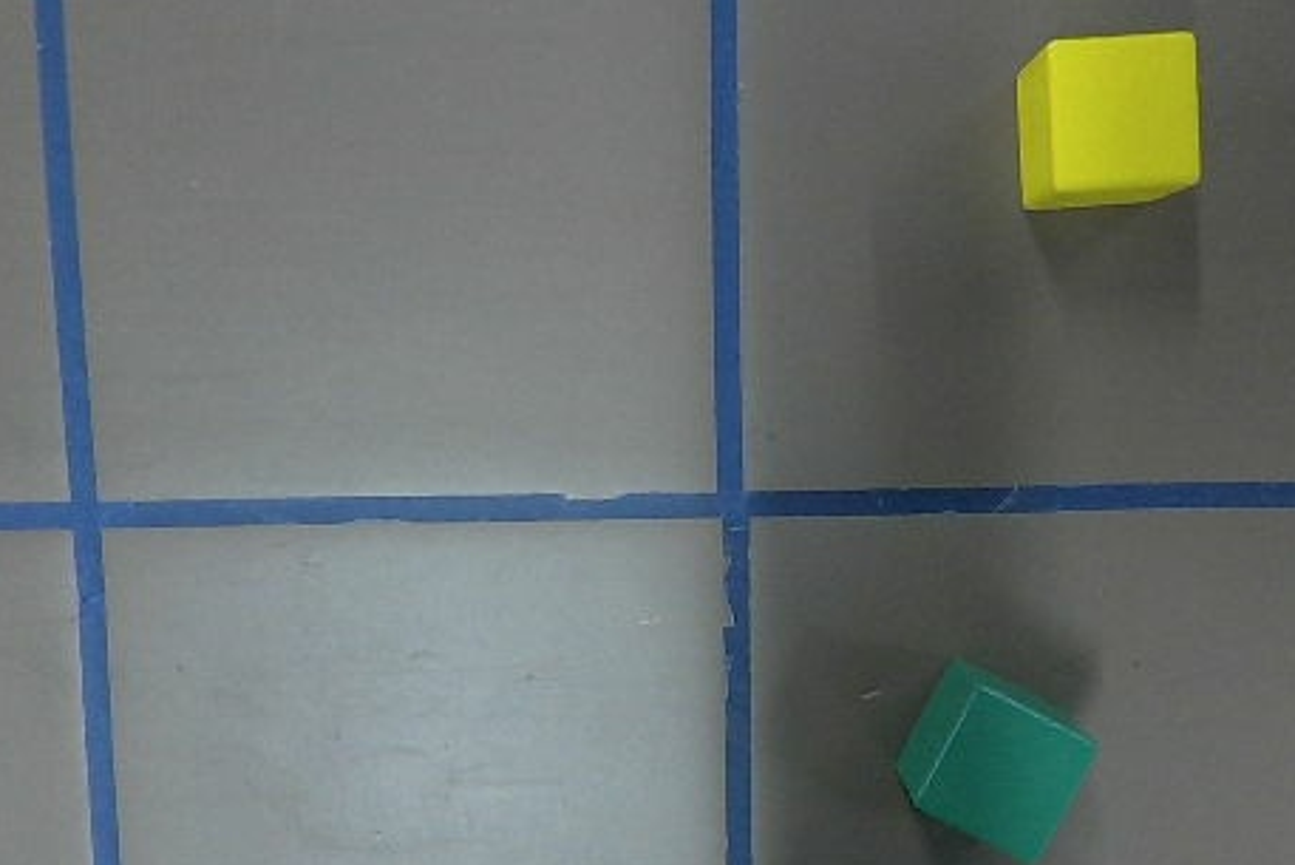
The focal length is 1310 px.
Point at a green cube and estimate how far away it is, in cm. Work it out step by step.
Pixel: (996, 761)
Opposite edges: (917, 723), (1071, 800)
Size in the image = √((1071 − 917)² + (800 − 723)²) = 172 px
Real size ≈ 6.0 cm
Distance = focal length × real size ÷ size in the image = 1310 × 6.0 ÷ 172 = 45.7 cm
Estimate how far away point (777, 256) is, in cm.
48.3
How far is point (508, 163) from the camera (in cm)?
47.6
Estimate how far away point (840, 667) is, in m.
0.501
